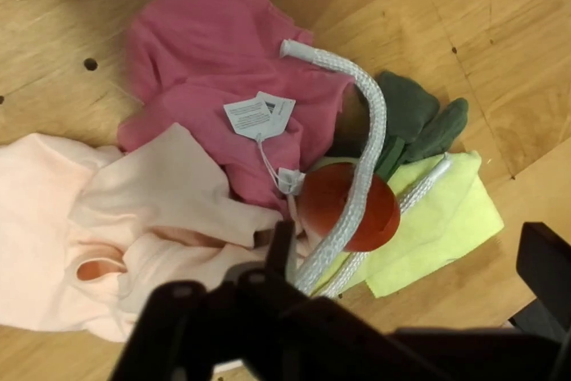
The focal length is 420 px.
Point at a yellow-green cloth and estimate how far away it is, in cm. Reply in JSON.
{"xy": [449, 222], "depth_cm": 37.7}
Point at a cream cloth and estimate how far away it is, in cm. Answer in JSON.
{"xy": [21, 227], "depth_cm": 32.7}
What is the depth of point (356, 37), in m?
0.383
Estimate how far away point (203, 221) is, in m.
0.267
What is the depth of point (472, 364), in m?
0.086
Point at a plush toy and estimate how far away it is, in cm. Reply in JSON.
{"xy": [383, 217], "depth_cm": 31.1}
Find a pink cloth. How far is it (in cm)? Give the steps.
Pixel: (203, 79)
Edge pixels: (127, 35), (335, 124)
Size in pixels = sqrt((335 - 127)^2 + (124 - 35)^2) = 226 px
Physical size: about 17.5 cm
Depth = focal length * physical size / size in pixels = 420 * 17.5 / 226 = 32.5 cm
